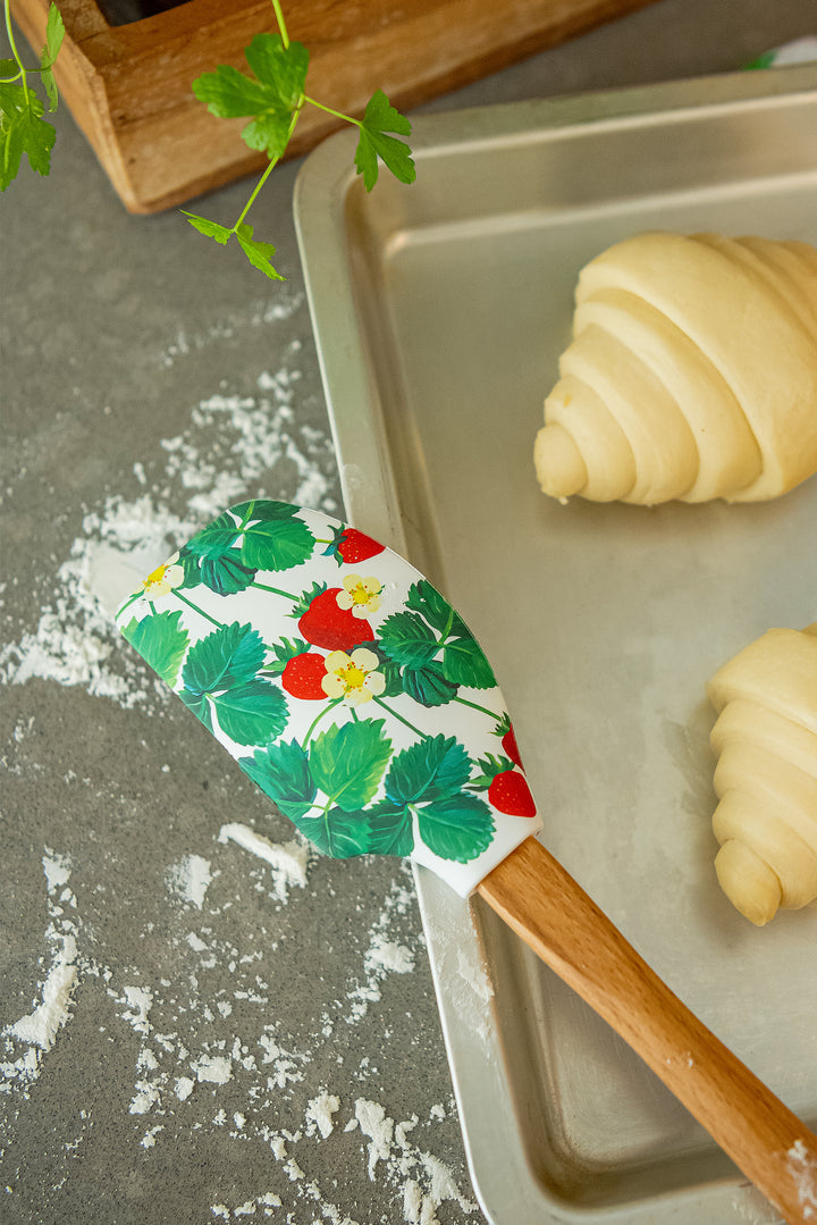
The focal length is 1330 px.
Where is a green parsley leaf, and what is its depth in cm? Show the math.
Location: (260, 92)
Opposite edges: (242, 137), (281, 41)
Apparent span = sqrt((281 - 242)**2 + (137 - 41)**2) = 104 px
Physical span ~ 2.0 cm
Depth = focal length * physical span / apparent span = 1330 * 2.0 / 104 = 25.6 cm
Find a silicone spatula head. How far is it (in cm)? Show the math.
Location: (340, 688)
Opposite edges: (186, 545), (513, 847)
Apparent span = sqrt((513 - 186)**2 + (847 - 545)**2) = 445 px
Physical span ~ 10.3 cm
Depth = focal length * physical span / apparent span = 1330 * 10.3 / 445 = 30.8 cm
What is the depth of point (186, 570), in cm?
31.8
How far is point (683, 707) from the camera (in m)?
0.349
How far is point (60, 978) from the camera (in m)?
0.343
